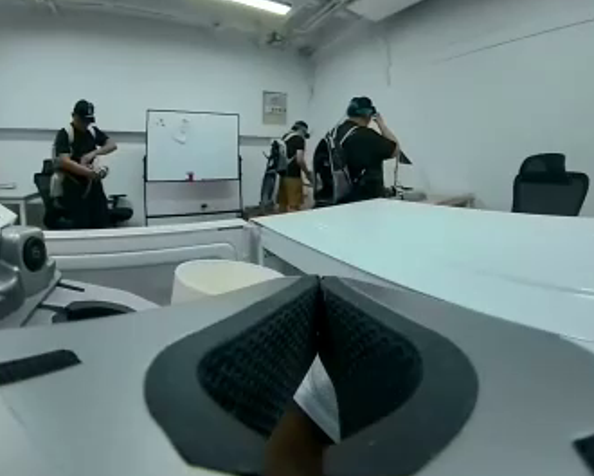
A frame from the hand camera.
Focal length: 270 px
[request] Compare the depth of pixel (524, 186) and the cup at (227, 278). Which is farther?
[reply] pixel (524, 186)
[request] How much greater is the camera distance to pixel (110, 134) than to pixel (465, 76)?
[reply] 1.11 metres
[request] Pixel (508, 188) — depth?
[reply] 2.00 metres
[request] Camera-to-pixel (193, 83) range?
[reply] 3.42 metres
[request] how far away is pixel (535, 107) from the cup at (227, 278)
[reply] 2.66 metres
